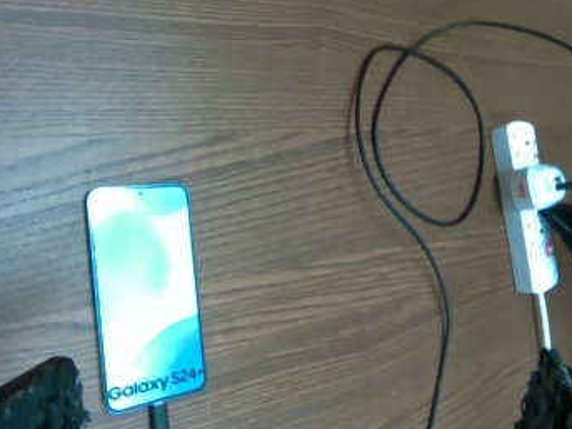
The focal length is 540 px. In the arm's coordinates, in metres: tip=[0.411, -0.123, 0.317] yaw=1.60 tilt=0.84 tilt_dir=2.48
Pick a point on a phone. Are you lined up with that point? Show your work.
Phone: at (139, 219)
Where the gripper would land if lowered straight down: (26, 304)
Error right in the image: about 0.069 m
Error up in the image: about 0.061 m
Image right, in the arm's axes = (cos(yaw), sin(yaw)) = (cos(1.60), sin(1.60)) = (-0.029, 1.000)
Image up, in the arm's axes = (-sin(yaw), cos(yaw)) = (-1.000, -0.029)
Move = error right * image right + error up * image up = 0.069 * (-0.029, 1.000) + 0.061 * (-1.000, -0.029) = (-0.063, 0.067) m
Goal = tip + move = (0.411, -0.123) + (-0.063, 0.067) = (0.348, -0.056) m
Length of the move = sqrt((-0.063)^2 + 0.067^2) = 0.092 m
Lined up (within 0.02 m)? 0.092 >= 0.02, so no
